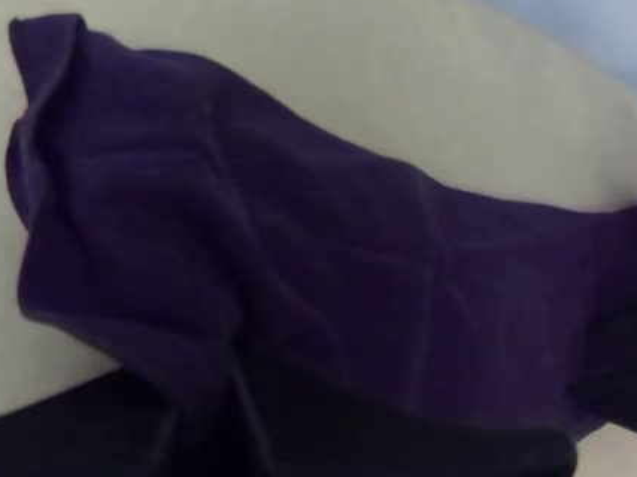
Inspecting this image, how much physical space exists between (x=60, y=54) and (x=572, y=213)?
1.073ft

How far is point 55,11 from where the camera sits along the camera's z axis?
186 mm

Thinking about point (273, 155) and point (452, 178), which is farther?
point (452, 178)

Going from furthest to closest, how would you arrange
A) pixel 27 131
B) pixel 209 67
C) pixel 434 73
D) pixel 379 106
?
pixel 434 73
pixel 379 106
pixel 209 67
pixel 27 131

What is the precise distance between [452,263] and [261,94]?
12.4cm

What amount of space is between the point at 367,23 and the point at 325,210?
0.132 m

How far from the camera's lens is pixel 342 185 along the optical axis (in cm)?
22.7

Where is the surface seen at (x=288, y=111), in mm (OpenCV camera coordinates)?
(-12, -58, 228)

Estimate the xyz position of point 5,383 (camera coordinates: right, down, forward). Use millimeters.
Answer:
(-103, 51, 145)

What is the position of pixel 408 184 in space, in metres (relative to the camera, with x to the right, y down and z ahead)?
(0.044, -0.026, 0.250)

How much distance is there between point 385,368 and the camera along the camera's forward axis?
0.717 feet

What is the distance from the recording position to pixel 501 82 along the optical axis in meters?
0.342

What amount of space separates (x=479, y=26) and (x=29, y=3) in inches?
11.99

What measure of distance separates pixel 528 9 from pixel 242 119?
0.380m

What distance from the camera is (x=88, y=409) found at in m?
0.061

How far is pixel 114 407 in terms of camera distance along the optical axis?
0.064 meters

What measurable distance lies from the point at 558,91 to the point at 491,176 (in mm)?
157

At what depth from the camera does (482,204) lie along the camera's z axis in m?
0.282

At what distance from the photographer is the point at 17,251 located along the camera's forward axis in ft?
0.515

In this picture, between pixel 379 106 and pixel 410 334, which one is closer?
pixel 410 334

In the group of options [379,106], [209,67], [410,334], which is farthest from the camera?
[379,106]

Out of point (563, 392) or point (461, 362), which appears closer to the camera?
point (461, 362)

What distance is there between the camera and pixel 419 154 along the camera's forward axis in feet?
0.894
